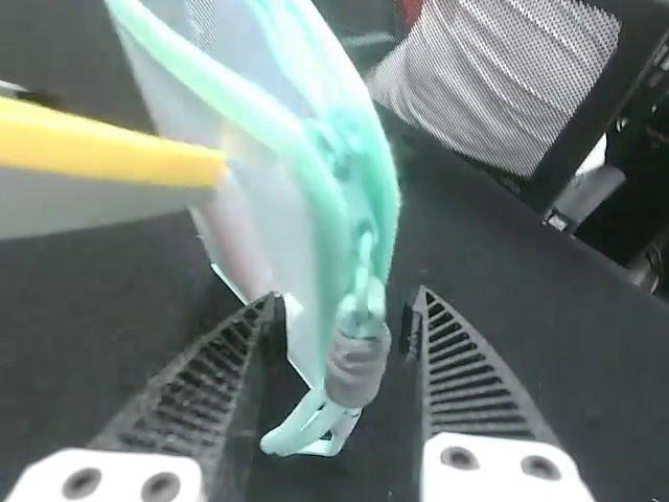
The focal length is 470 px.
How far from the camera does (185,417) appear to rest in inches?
3.37

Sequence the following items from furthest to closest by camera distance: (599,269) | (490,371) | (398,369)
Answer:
(599,269) > (398,369) > (490,371)

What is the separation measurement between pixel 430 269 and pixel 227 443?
0.285 m

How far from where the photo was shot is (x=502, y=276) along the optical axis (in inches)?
14.15

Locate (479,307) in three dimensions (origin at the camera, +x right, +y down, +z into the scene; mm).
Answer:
(106, 45, 334)

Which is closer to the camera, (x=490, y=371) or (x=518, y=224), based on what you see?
(x=490, y=371)

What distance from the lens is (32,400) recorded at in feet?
0.784

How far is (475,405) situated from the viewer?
88 millimetres

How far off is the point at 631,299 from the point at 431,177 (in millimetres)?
185

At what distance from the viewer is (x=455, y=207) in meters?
0.406

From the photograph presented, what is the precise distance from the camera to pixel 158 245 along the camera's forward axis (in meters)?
0.320

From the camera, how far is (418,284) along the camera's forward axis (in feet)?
1.110

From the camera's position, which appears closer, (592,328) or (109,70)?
(592,328)

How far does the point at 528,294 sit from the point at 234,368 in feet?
0.991

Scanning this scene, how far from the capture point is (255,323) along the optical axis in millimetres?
118

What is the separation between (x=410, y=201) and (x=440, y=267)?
72 millimetres

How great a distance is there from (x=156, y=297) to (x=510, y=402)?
0.246 m

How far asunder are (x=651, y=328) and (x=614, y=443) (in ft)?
0.366

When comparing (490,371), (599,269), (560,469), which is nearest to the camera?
(560,469)

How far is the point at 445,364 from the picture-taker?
100 mm

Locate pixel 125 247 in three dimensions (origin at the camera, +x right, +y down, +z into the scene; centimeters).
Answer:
(-13.3, 0.2, 31.4)

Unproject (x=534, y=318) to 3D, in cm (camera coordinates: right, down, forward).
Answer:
(14.6, 5.2, 33.7)
